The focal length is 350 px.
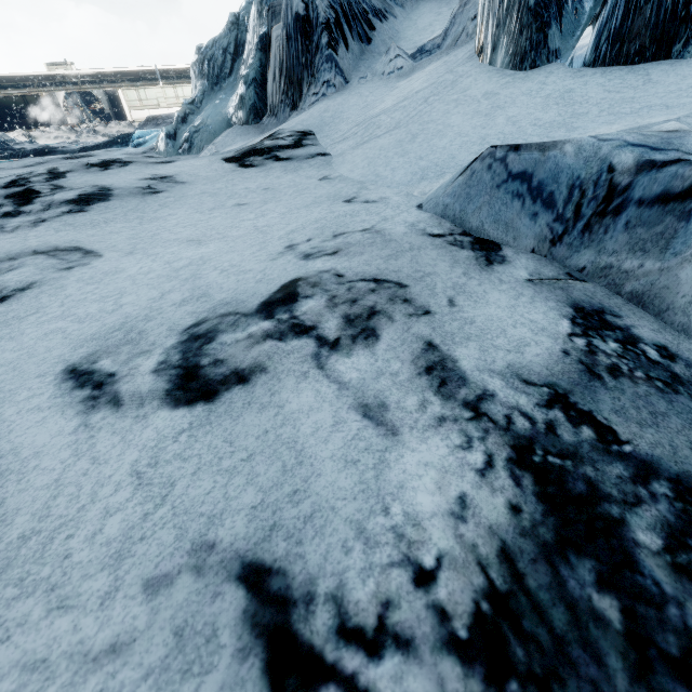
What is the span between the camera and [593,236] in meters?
2.02

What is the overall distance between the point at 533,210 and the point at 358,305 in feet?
4.81

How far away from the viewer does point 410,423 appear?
108 cm

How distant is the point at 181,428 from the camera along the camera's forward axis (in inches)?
44.3

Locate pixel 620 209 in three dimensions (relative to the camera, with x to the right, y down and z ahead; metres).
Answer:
(1.51, -0.75, 1.91)

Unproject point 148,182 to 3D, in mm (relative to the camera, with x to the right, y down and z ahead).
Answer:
(-2631, -2184, 4613)

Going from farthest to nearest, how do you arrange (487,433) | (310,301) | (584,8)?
(584,8) > (310,301) > (487,433)

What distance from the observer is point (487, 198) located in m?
2.34

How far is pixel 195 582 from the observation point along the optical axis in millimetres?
788

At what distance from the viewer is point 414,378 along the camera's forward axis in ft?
4.06

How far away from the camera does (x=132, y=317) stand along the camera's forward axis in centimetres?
177

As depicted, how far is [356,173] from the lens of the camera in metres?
4.18

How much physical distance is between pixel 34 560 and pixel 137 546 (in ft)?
0.85

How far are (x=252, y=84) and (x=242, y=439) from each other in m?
11.8

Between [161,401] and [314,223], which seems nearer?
[161,401]

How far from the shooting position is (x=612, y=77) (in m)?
3.56

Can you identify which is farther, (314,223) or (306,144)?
(306,144)

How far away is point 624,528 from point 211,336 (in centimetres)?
150

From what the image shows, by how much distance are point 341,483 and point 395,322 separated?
0.78 metres

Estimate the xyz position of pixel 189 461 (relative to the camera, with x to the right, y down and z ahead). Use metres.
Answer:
(-0.46, 0.34, 1.03)

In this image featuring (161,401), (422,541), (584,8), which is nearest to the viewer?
(422,541)

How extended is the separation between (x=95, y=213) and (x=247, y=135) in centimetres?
755

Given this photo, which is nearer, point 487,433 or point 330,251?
point 487,433
